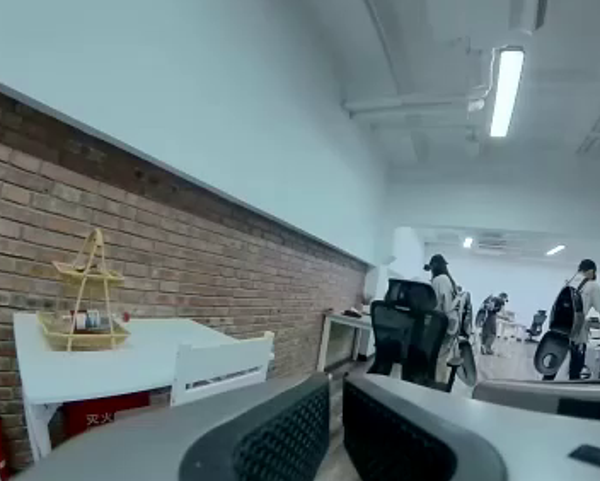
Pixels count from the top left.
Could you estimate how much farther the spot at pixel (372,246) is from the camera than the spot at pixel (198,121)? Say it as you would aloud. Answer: Two hundred eighteen centimetres.
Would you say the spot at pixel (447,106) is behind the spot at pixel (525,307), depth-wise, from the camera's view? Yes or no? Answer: No.
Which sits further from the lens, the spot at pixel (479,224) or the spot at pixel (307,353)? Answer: The spot at pixel (479,224).
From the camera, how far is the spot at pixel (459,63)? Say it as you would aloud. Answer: One hundred eighty-five centimetres.
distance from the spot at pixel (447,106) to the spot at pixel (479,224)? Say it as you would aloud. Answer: One hundred sixty-eight centimetres.
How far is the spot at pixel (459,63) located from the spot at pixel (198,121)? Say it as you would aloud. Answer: Two hundred thirty-one centimetres.
